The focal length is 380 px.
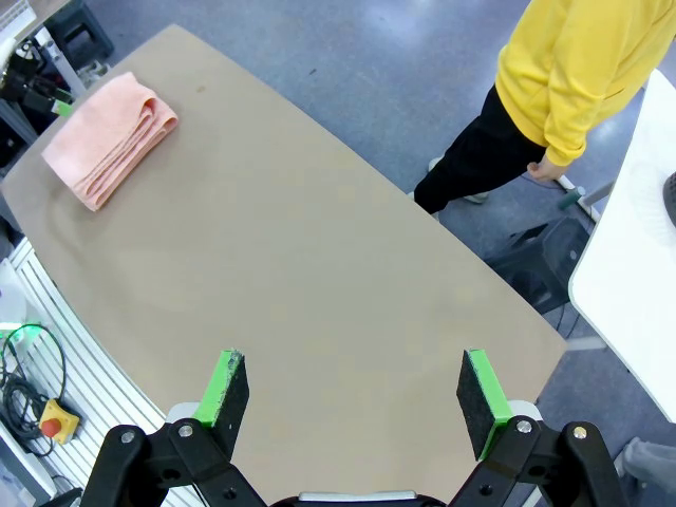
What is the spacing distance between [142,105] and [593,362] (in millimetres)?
2153

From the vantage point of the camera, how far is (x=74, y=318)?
737 millimetres

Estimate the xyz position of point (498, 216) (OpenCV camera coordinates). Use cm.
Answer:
(77.4, -22.0, 174.8)

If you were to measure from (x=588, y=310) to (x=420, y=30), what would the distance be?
1.97 metres

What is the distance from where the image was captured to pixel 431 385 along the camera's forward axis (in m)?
0.64

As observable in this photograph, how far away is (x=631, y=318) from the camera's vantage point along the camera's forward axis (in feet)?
2.35

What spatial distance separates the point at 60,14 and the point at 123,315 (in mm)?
1940

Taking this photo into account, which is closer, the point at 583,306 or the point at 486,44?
the point at 583,306

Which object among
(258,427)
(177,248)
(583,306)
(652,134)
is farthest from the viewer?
(652,134)

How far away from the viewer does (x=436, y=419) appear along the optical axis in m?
0.63

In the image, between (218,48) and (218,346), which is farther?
(218,48)

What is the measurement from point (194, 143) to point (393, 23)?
1.84 meters

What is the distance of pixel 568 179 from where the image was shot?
1.82 metres

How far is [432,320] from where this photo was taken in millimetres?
667

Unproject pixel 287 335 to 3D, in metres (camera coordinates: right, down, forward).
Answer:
(-0.087, 0.126, 0.638)

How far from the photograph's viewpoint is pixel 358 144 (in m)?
1.74

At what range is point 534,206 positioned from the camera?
1782 millimetres

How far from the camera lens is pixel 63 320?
732 millimetres

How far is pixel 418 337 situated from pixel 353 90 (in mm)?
1531

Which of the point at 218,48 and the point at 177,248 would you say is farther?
the point at 218,48

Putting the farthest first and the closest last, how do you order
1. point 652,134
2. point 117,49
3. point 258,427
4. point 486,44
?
1. point 486,44
2. point 117,49
3. point 652,134
4. point 258,427

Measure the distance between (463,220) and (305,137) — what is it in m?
1.19

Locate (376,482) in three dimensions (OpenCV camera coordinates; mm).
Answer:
(65, 386, 589)
